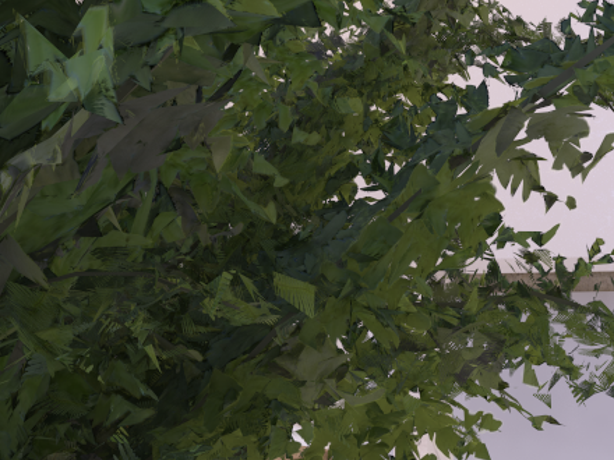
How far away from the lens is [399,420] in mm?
245

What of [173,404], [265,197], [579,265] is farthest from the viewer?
[579,265]

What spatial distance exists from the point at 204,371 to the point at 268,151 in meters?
0.08

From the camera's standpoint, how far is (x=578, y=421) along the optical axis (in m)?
2.89

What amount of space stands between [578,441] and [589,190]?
3436 mm

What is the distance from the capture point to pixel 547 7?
616cm

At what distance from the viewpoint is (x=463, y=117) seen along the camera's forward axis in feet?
0.72

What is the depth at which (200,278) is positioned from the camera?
23 centimetres

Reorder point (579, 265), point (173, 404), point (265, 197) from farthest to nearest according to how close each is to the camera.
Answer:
point (579, 265)
point (265, 197)
point (173, 404)

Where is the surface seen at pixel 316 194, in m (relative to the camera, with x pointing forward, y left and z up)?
(0.23, 0.00, 0.01)

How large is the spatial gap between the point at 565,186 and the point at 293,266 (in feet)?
20.0

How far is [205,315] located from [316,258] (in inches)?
1.0

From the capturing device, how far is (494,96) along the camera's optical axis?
6174mm

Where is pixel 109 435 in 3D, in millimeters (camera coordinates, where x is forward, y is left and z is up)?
(215, 34, -36)

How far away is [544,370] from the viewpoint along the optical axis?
9.48 ft

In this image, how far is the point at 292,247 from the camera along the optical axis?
0.71 feet

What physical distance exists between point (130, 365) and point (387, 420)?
0.07 m

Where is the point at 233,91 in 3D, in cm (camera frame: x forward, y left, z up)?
(21, 1, 2)

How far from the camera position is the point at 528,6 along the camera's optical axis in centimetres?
617

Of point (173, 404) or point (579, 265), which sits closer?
point (173, 404)

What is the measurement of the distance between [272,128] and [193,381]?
0.09 metres
